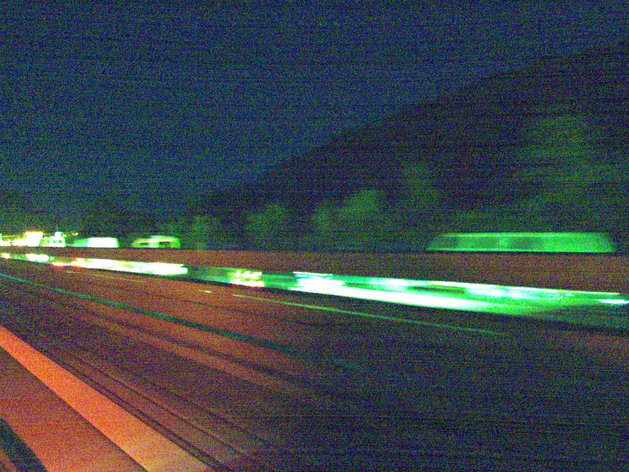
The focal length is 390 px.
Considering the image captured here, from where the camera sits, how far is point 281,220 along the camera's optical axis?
39035 millimetres

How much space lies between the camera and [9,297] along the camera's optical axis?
1031 cm

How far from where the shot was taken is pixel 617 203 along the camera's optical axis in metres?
23.1

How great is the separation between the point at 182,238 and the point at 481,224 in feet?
130

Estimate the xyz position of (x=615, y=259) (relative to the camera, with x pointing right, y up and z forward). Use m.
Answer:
(1.22, -0.09, 1.60)

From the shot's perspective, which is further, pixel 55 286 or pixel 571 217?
pixel 571 217

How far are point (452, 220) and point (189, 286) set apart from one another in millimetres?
20693

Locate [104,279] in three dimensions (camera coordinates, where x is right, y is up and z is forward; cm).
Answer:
(-1284, -255, 2395)

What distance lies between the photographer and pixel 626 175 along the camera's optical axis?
22058 mm

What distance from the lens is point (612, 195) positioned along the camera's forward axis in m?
22.9

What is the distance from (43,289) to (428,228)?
75.2 feet

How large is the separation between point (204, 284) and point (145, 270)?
4176mm

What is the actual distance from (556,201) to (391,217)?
11.4 m

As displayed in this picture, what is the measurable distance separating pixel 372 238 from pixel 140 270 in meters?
24.8

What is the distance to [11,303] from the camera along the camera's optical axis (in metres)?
9.44

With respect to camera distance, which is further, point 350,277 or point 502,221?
point 502,221

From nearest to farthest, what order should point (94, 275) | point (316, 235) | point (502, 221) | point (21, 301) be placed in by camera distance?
point (21, 301) < point (502, 221) < point (94, 275) < point (316, 235)

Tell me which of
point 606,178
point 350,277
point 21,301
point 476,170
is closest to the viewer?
point 21,301

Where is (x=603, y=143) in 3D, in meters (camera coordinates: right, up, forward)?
(47.18, 14.62, 64.14)

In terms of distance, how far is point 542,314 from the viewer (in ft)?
5.84

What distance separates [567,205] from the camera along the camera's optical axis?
22806 mm

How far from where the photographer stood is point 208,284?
1050 cm

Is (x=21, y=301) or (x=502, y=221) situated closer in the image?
(x=21, y=301)
